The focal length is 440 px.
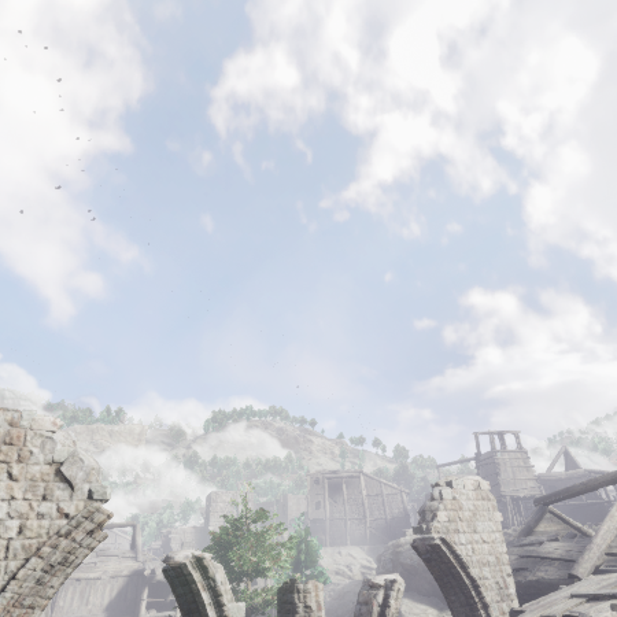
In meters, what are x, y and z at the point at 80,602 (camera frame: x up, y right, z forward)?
(-20.00, -15.37, 27.78)

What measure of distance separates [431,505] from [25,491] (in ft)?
32.3

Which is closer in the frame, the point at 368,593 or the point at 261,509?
the point at 368,593

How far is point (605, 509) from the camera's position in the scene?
3821cm

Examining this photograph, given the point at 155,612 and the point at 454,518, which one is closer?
the point at 454,518

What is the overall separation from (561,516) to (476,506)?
26.9 ft

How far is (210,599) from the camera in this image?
747cm

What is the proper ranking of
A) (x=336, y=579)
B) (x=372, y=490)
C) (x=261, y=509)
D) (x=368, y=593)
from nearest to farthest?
(x=368, y=593), (x=261, y=509), (x=336, y=579), (x=372, y=490)

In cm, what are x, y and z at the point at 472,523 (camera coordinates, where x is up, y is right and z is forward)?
(-634, 479, 1215)

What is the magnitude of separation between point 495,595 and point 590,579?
2.50 metres

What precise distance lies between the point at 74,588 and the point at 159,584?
552 cm

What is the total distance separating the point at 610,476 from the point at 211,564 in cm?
1461

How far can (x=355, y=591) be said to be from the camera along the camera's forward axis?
1343 inches

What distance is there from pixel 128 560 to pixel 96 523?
96.8 ft

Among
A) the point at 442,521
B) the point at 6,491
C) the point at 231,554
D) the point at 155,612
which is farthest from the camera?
the point at 155,612

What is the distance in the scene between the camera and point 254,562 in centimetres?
1581

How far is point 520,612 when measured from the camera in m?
9.89

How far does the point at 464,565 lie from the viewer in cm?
1097

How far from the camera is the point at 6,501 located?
6.96 metres

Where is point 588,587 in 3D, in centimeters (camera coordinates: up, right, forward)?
(-704, 702, 1021)

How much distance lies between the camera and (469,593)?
35.4 ft

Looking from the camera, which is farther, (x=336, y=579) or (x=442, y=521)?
(x=336, y=579)

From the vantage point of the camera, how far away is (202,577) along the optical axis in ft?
25.0
